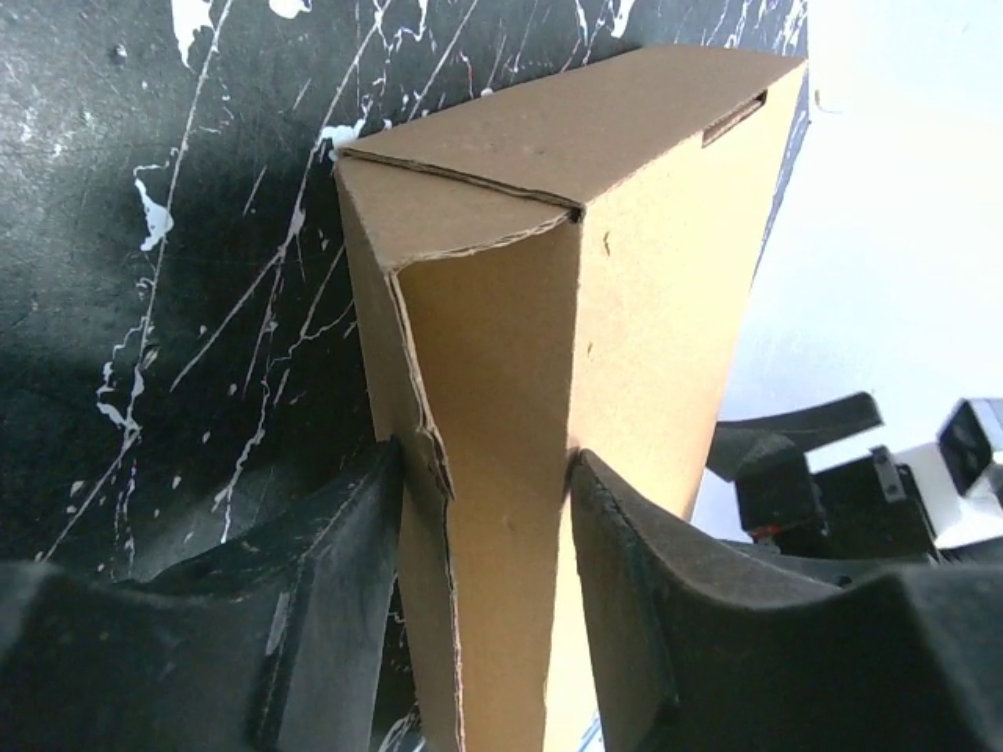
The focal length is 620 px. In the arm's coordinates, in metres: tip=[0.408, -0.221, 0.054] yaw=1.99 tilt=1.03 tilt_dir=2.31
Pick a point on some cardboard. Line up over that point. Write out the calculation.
Cardboard: at (555, 234)
Going straight down, the gripper lands at: (482, 458)
Error right in the image ≈ -0.002 m
Error up in the image ≈ 0.061 m
Image right, in the arm's axes = (cos(yaw), sin(yaw)) = (cos(1.99), sin(1.99)) = (-0.407, 0.913)
Image up, in the arm's axes = (-sin(yaw), cos(yaw)) = (-0.913, -0.407)
Move = error right · image right + error up · image up = -0.002 · (-0.407, 0.913) + 0.061 · (-0.913, -0.407) = (-0.055, -0.027) m
Goal = tip + move = (0.408, -0.221) + (-0.055, -0.027) = (0.353, -0.248) m
Distance to move = √((-0.055)² + (-0.027)²) = 0.061 m
Lined up before moving (within 0.02 m)? 0.061 ≥ 0.02, so no
